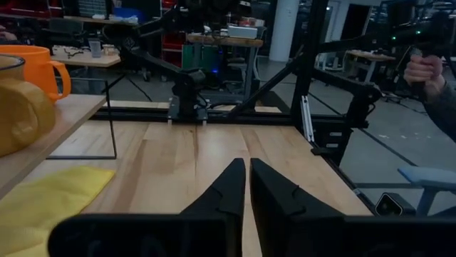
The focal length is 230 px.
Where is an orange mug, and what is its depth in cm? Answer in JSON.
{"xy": [38, 71], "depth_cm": 34.9}
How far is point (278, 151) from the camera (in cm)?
63.3
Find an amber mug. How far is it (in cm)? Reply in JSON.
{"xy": [27, 113], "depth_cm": 26.5}
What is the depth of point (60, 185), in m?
0.415
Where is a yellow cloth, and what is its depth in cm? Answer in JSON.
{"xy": [43, 200], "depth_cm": 37.2}
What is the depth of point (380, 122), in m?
3.412
